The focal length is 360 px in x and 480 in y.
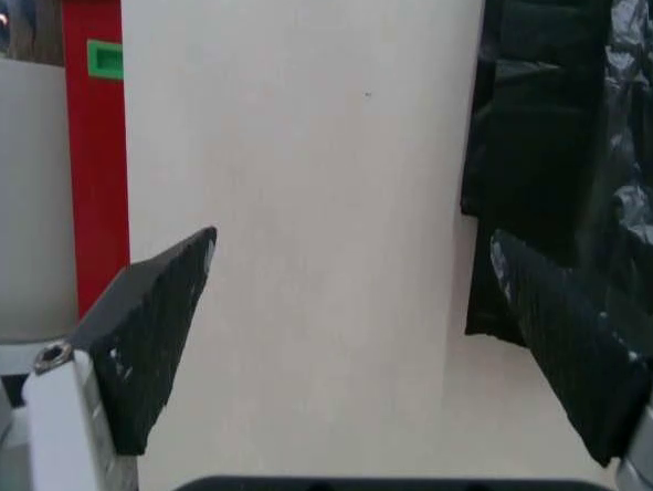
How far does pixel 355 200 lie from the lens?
0.421 metres

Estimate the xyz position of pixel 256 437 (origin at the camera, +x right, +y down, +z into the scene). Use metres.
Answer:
(-0.094, 0.195, 0.486)

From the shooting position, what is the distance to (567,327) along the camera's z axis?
90 millimetres

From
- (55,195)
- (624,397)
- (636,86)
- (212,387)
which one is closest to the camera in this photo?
(624,397)

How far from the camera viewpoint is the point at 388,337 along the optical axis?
0.454 metres

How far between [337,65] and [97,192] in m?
0.442

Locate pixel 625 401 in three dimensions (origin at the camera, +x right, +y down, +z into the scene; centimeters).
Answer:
(6.4, 2.5, 7.6)

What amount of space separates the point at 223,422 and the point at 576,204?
0.464 metres

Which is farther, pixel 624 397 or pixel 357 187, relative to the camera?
pixel 357 187

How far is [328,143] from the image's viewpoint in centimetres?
40.8

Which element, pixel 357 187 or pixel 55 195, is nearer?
pixel 357 187

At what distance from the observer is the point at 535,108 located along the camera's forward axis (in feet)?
1.180

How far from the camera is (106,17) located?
0.531m

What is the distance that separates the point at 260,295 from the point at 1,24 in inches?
27.48

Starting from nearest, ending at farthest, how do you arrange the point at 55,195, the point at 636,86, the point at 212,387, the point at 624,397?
the point at 624,397, the point at 636,86, the point at 212,387, the point at 55,195

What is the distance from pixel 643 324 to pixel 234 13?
0.399 m

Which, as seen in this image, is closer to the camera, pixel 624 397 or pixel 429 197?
pixel 624 397

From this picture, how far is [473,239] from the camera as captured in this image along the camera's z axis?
0.426 metres

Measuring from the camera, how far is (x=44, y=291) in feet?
2.239

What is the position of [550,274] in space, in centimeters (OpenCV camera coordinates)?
(6.2, 0.6, 9.9)

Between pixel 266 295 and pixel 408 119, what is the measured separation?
0.230 meters

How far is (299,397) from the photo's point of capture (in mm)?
473

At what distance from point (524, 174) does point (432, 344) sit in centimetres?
18.5
